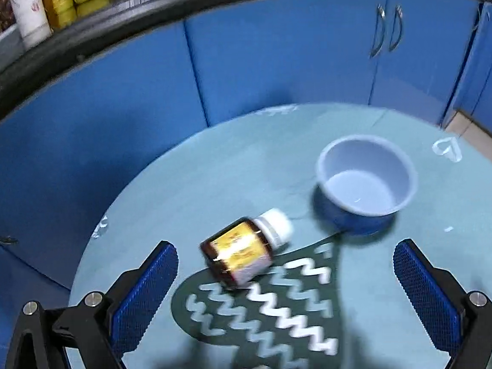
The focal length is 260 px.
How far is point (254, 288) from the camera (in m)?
0.200
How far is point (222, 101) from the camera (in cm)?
33.0
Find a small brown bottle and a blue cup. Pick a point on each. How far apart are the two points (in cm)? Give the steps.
Small brown bottle: at (242, 249), depth ≈ 17.8 cm
Blue cup: at (365, 176), depth ≈ 25.7 cm
Offset in the image plane ≈ 12.2 cm
Depth offset = 25.7 − 17.8 = 7.9 cm
Straight-line distance = √(offset in the image plane² + depth offset²) = √(12.2² + 7.9²) = 14.5 cm
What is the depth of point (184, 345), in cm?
16.5
